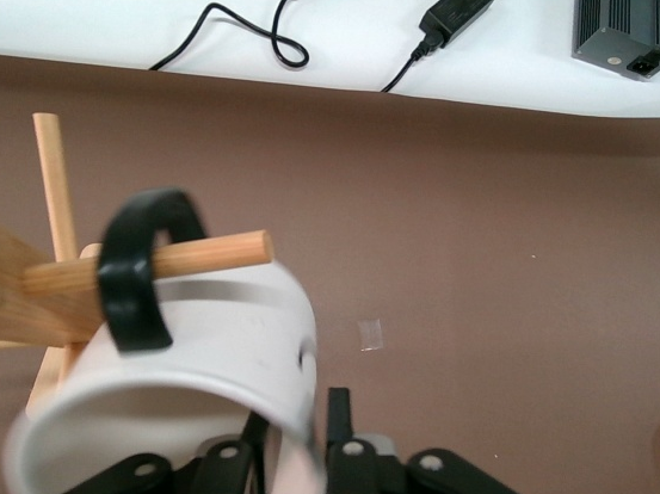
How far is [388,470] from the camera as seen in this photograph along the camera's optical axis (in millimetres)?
116

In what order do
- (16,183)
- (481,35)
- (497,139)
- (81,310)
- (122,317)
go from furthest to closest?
(481,35) > (497,139) > (16,183) > (81,310) > (122,317)

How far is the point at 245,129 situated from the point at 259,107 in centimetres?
3.1

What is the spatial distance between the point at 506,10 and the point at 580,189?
27.4 centimetres

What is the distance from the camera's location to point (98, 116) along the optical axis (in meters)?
0.471

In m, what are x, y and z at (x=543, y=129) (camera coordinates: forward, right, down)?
(0.577, 0.270, -0.149)

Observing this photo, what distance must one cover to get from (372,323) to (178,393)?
1.009 feet

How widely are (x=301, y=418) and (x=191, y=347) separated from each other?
40 millimetres

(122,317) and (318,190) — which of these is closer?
(122,317)

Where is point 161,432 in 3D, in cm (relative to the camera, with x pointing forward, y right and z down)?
(18.1, -6.6, 7.2)

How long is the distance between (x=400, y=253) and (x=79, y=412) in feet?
1.248

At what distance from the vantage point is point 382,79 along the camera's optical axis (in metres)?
0.562

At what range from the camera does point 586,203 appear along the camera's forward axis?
562 mm

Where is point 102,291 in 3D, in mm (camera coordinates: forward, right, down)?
(122, -60, 12)

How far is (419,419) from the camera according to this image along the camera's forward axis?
0.455 m

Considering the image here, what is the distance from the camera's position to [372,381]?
456 mm

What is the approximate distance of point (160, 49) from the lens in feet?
1.685

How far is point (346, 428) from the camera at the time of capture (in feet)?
0.434

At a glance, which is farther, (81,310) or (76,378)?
(81,310)

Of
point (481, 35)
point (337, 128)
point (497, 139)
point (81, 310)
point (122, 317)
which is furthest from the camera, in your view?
point (481, 35)

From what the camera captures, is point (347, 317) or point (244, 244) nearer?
point (244, 244)

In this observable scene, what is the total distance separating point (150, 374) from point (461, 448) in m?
0.406

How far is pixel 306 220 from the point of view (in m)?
0.486
